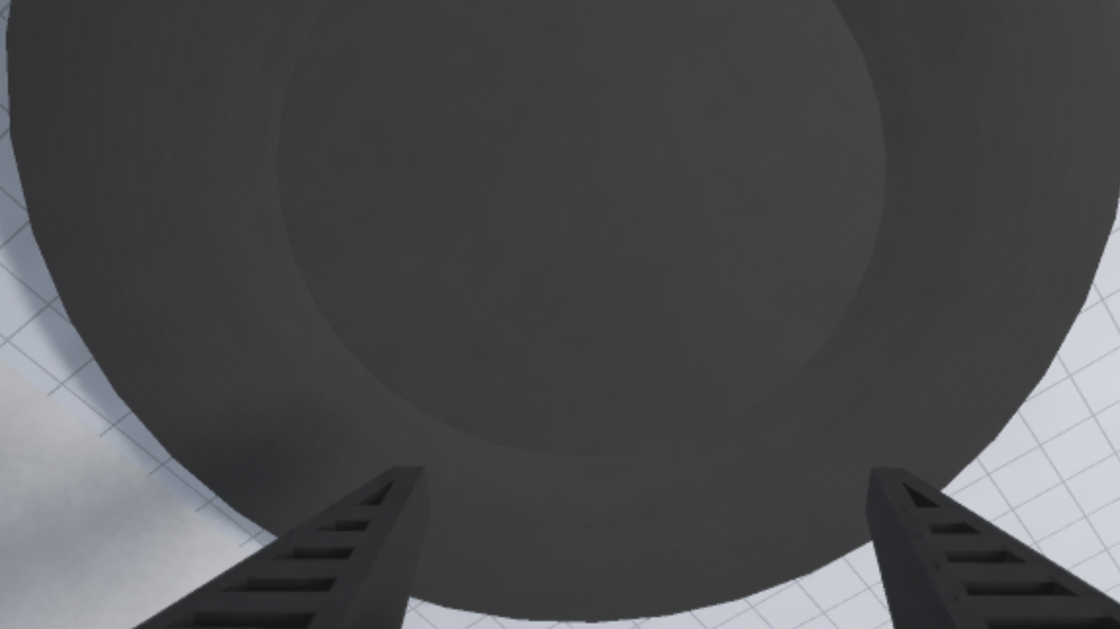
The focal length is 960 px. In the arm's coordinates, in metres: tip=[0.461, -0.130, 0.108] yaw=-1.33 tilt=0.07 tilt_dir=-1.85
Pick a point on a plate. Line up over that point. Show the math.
Plate: pixel (572, 206)
Spot straight below the gripper: (621, 225)
Offset right in the picture ≈ -0.012 m
Offset up in the picture ≈ 0.006 m
Picture right, in the arm's axes = (cos(yaw), sin(yaw)) = (cos(-1.33), sin(-1.33)) = (0.238, -0.971)
Picture up, in the arm's axes = (-sin(yaw), cos(yaw)) = (0.971, 0.238)
Move = offset right × picture right + offset up × picture up = -0.012 × (0.238, -0.971) + 0.006 × (0.971, 0.238) = (0.003, 0.013) m
Goal = tip + move = (0.461, -0.130) + (0.003, 0.013) = (0.464, -0.117) m
Length of the move = √(0.003² + 0.013²) = 0.013 m
Lined up before the move (within 0.02 m)? 0.013 < 0.02, so yes
